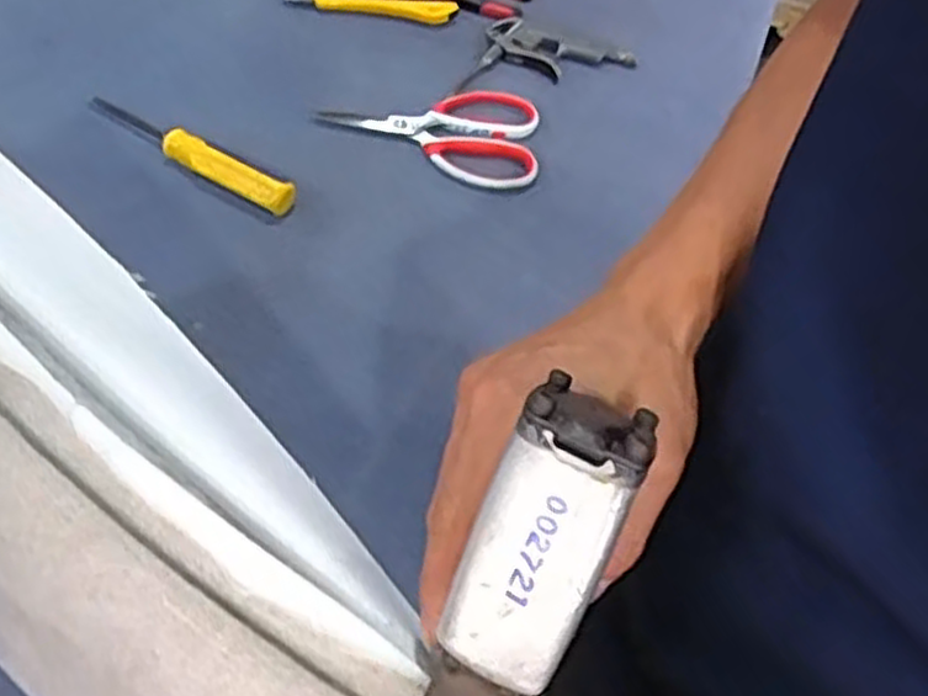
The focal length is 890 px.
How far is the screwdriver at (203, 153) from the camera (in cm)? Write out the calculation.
Opposite edges: (93, 104), (295, 206)
Real span parallel to the image plane ~ 17.8 cm
Span in pixels = sqrt((295 - 93)**2 + (206 - 104)**2) = 226 px
Depth = focal length * real span / span in pixels = 890 * 17.8 / 226 = 70.1 cm
